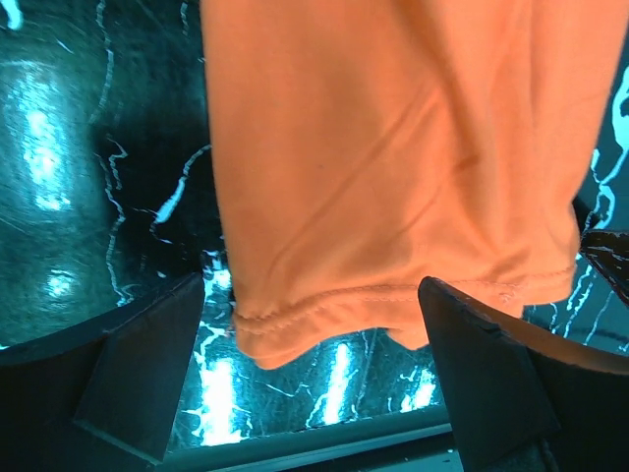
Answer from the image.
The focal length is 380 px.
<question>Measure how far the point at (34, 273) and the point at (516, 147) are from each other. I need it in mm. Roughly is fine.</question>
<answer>~192 millimeters</answer>
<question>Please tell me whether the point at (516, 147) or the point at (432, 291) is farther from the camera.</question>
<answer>the point at (516, 147)</answer>
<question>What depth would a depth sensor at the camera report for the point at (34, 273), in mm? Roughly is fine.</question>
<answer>~132 millimeters</answer>
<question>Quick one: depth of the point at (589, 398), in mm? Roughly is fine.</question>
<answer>~58 millimeters</answer>
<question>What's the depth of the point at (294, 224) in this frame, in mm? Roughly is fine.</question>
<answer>~150 millimeters</answer>
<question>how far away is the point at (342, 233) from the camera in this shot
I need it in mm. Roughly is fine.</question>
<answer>~156 millimeters</answer>
